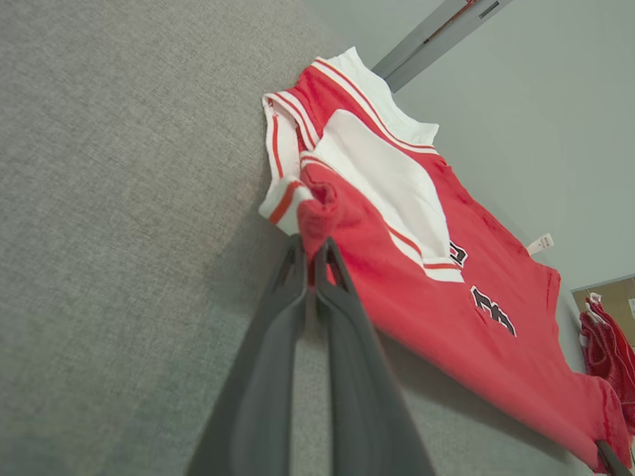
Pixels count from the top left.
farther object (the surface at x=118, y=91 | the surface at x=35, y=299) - The surface at x=118, y=91
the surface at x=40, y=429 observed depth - 93 millimeters
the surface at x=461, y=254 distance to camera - 294 millimeters
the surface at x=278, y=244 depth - 170 millimeters
